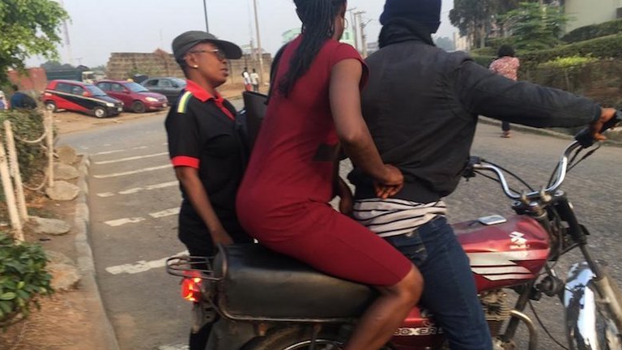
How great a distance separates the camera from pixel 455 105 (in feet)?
6.97

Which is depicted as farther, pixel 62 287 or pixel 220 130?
pixel 62 287

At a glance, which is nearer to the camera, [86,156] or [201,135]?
[201,135]

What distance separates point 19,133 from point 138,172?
3134 mm

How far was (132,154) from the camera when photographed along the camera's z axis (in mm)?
13196

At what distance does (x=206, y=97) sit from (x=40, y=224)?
4.42 metres

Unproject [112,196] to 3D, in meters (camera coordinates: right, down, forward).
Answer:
(-3.18, 0.34, 9.10)

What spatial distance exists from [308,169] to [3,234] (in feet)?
5.74

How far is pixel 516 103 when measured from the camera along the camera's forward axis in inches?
82.6

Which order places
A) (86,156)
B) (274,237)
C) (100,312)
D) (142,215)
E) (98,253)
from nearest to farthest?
(274,237) < (100,312) < (98,253) < (142,215) < (86,156)

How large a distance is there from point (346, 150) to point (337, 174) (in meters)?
0.30

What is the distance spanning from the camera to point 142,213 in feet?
25.8

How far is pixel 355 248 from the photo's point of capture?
80.7 inches

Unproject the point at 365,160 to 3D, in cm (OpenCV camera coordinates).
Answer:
(19, -5, 199)

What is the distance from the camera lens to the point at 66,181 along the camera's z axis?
940 cm

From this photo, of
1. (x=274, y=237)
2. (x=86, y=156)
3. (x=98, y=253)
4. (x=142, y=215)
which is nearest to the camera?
(x=274, y=237)

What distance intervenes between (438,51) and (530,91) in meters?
0.37

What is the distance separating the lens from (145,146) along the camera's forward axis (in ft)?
47.1

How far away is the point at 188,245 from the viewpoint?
9.71ft

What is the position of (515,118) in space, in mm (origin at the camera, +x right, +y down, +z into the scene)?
(779, -214, 2147)

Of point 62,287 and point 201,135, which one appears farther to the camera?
point 62,287

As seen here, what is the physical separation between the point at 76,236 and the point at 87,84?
2029cm

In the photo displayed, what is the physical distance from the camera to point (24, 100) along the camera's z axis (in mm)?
15512
